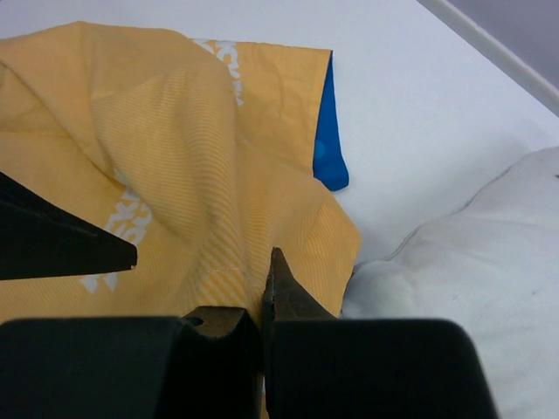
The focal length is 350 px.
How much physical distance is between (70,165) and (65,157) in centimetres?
1.0

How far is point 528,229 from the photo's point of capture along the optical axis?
0.226 m

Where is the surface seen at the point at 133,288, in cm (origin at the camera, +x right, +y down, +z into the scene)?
(-9.9, 5.1, 23.0)

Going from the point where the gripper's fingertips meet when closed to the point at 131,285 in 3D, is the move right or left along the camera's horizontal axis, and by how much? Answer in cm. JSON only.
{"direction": "left", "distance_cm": 9.6}

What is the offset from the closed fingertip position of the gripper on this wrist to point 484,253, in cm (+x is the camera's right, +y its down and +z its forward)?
(13.3, 0.7, 6.7)

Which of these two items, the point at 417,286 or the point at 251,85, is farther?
the point at 251,85

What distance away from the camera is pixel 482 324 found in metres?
0.194

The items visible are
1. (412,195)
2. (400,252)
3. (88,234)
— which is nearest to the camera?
(88,234)

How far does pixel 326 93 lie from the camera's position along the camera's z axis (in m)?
0.399

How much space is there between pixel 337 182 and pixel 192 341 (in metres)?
0.338

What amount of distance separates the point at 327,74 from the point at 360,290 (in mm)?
275

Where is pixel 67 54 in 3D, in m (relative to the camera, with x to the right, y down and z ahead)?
(-0.194, -0.143, 0.310)

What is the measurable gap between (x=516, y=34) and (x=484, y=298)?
402 millimetres

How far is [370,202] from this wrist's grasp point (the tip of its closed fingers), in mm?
249

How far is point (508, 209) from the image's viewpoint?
9.80 inches

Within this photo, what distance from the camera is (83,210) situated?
0.273m

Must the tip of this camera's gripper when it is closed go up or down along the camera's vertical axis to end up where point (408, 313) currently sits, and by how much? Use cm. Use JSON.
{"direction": "down", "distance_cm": 4.1}

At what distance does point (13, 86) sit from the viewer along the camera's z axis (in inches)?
12.18

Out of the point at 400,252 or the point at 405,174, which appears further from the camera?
the point at 405,174

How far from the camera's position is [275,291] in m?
0.096

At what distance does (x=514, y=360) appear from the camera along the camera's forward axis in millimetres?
186

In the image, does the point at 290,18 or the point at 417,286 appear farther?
the point at 290,18

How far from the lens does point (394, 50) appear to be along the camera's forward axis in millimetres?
437

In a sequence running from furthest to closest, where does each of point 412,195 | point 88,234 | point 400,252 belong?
point 412,195
point 400,252
point 88,234

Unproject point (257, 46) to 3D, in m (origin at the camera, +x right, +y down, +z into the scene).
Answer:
(-0.028, -0.192, 0.399)

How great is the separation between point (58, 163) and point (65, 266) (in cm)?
19.6

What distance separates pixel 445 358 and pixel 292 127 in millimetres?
360
